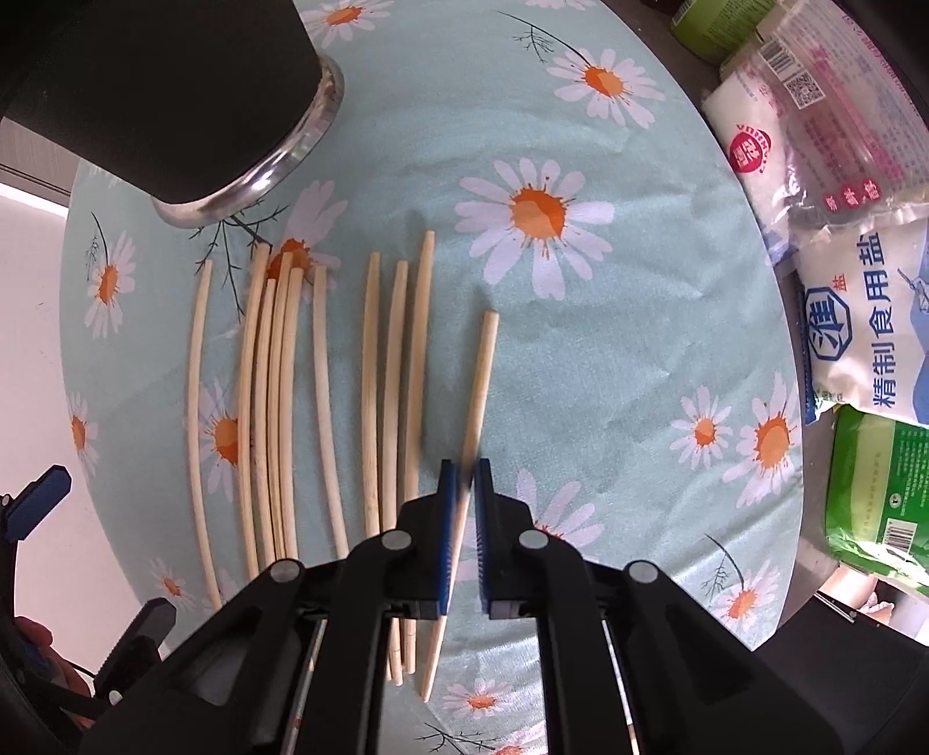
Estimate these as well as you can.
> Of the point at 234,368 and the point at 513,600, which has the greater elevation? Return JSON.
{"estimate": "point at 513,600"}
